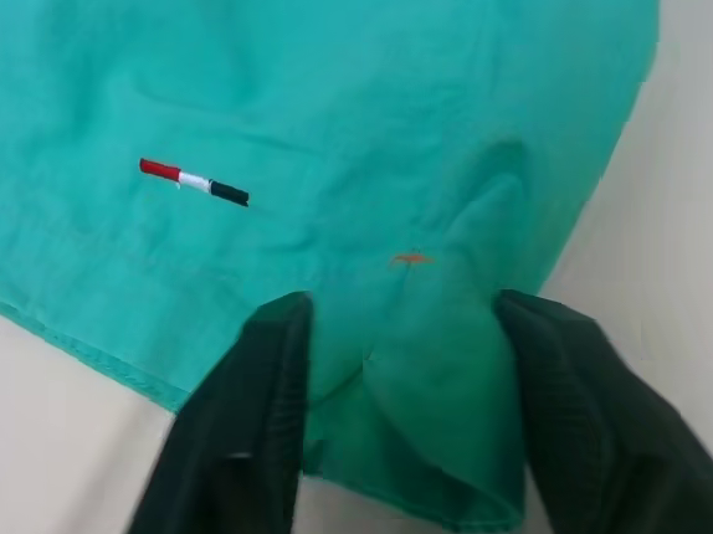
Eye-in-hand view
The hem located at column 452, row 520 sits 82 millimetres from the camera.
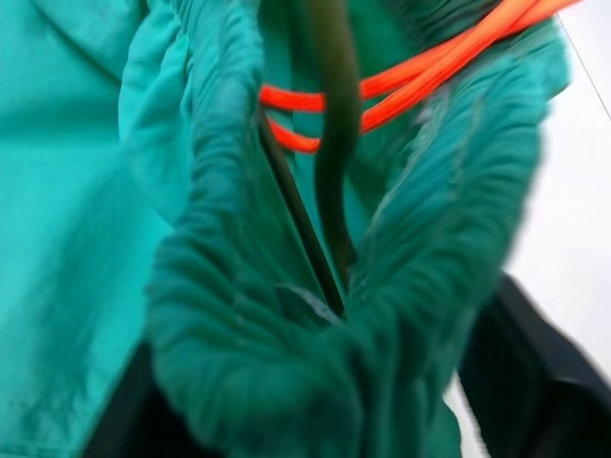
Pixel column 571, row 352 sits 63 millimetres from the camera.
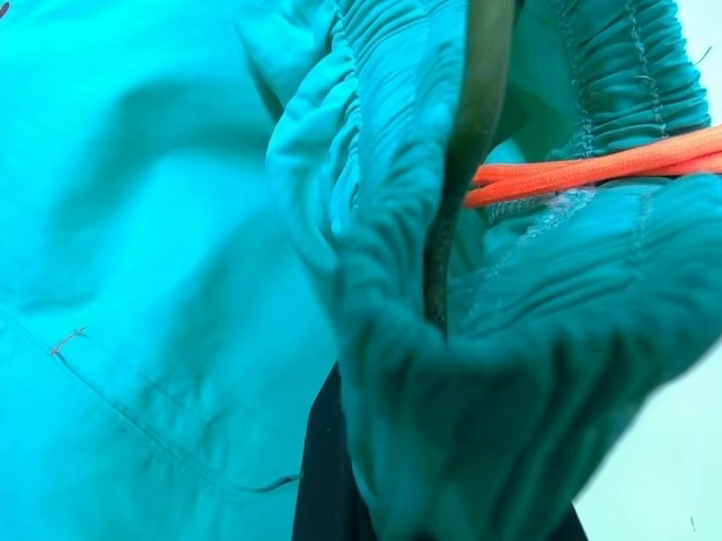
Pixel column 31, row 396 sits 129 millimetres from the camera.
